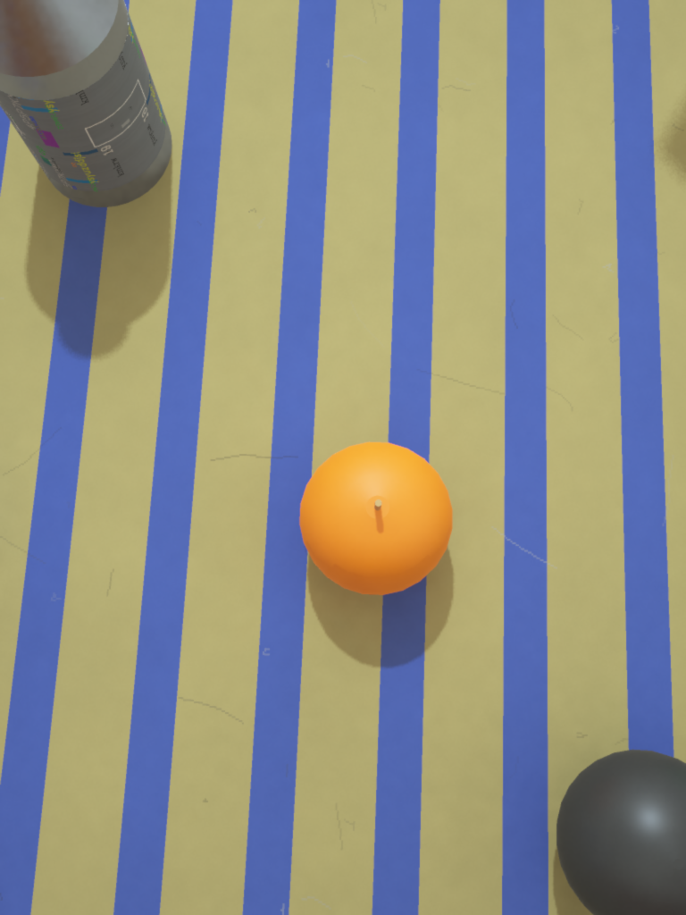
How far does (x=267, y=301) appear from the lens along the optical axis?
0.402 meters

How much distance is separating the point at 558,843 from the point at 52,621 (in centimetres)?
22.2

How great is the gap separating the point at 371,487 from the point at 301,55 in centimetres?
23.3

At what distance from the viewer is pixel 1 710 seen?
0.366 meters

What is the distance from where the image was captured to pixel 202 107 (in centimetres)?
42.3

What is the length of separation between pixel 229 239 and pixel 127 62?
9.0 cm

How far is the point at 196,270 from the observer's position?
0.406m

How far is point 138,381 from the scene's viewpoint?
15.55 inches

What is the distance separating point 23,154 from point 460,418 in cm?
24.4

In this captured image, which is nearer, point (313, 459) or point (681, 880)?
point (681, 880)

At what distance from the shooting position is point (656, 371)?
393 mm

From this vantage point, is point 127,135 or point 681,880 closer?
point 681,880

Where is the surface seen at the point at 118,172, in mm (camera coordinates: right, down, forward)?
(-100, -126, 389)

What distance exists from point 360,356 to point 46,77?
0.167 metres

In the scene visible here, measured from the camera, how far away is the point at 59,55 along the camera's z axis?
315 mm

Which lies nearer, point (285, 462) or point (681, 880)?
point (681, 880)

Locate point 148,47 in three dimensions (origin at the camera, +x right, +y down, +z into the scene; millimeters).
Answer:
(-95, -201, 430)

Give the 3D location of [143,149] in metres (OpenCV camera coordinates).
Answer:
(-0.088, -0.136, 0.387)

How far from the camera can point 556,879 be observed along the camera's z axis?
1.147 ft

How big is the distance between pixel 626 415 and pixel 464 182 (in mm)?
133

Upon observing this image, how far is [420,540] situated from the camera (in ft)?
1.074
